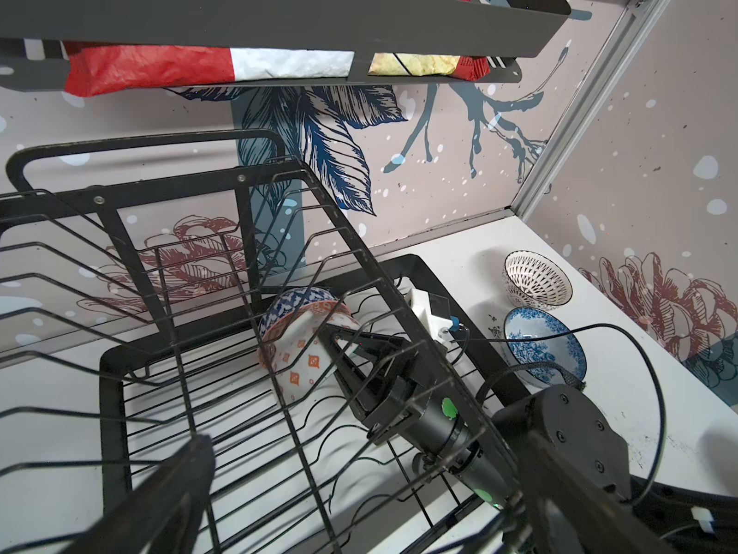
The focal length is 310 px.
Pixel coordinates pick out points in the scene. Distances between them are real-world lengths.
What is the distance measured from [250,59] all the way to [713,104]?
0.68m

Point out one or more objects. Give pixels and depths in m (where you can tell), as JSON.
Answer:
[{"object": "orange-white bowl", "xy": [301, 359]}, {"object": "blue-white bowl", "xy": [279, 310], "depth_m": 0.344}]

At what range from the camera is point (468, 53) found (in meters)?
0.25

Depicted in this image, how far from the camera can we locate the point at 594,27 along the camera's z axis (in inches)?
20.37

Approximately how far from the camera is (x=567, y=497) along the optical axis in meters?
0.07

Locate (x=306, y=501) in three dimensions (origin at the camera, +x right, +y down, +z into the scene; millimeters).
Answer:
(-65, 216, 325)

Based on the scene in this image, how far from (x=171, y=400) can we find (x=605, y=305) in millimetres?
724

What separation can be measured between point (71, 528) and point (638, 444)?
2.157ft

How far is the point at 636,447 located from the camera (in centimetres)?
43.6

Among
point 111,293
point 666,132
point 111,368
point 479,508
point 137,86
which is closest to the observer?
point 137,86

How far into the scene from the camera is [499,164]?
0.66 metres

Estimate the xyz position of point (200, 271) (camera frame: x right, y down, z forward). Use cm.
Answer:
(-24.8, -0.8, 45.5)

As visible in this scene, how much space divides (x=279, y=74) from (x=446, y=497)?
1.343 feet

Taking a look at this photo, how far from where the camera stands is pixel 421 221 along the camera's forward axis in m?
0.66

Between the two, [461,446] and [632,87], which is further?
[632,87]

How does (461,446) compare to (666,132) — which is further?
(666,132)

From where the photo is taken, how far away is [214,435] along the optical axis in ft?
1.12

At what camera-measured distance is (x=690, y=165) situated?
52.2 cm
